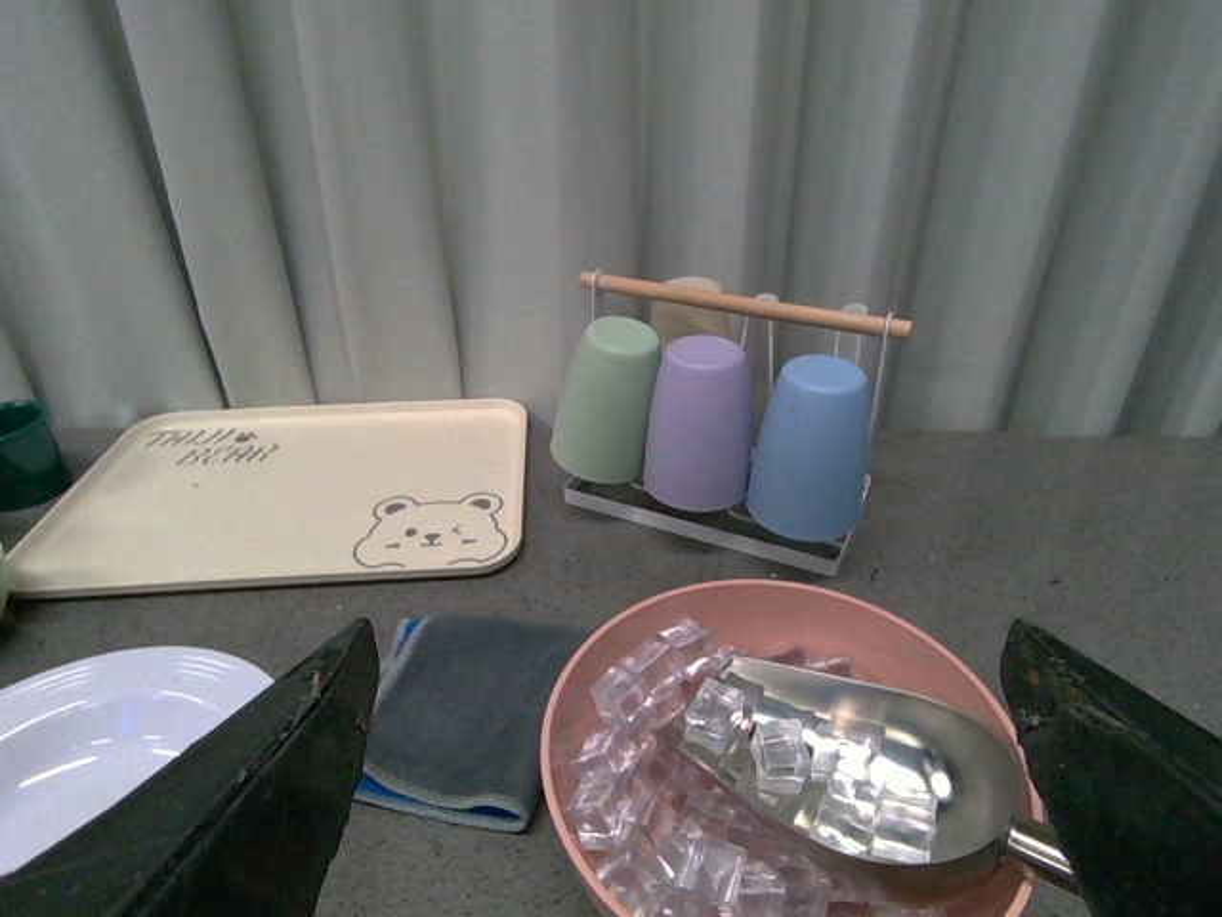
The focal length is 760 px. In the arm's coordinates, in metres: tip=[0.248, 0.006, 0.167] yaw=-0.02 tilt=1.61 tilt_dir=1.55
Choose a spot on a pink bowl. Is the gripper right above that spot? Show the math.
Pink bowl: pixel (757, 616)
Going straight down, the gripper lands: below the image
Gap right in the image ≈ 0.061 m
Gap up in the image ≈ 0.240 m
Image right, in the arm's axes = (cos(yaw), sin(yaw)) = (cos(-0.02), sin(-0.02)) = (1.000, -0.020)
Image up, in the arm's axes = (-sin(yaw), cos(yaw)) = (0.020, 1.000)
Move = gap right · image right + gap up · image up = 0.061 · (1.000, -0.020) + 0.240 · (0.020, 1.000) = (0.066, 0.239) m
New position = tip + move = (0.248, 0.006) + (0.066, 0.239) = (0.314, 0.245) m
Distance to move = √(0.066² + 0.239²) = 0.248 m
Lined up (within 0.02 m)? 0.248 ≥ 0.02, so no
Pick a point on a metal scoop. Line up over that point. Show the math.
Metal scoop: pixel (974, 774)
Going straight down, the gripper lands: below the image
Gap right in the image ≈ 0.128 m
Gap up in the image ≈ 0.129 m
Image right, in the arm's axes = (cos(yaw), sin(yaw)) = (cos(-0.02), sin(-0.02)) = (1.000, -0.020)
Image up, in the arm's axes = (-sin(yaw), cos(yaw)) = (0.020, 1.000)
Move = gap right · image right + gap up · image up = 0.128 · (1.000, -0.020) + 0.129 · (0.020, 1.000) = (0.131, 0.126) m
New position = tip + move = (0.248, 0.006) + (0.131, 0.126) = (0.379, 0.132) m
Distance to move = √(0.131² + 0.126²) = 0.182 m
Lined up already (within 0.02 m)? 0.182 ≥ 0.02, so no
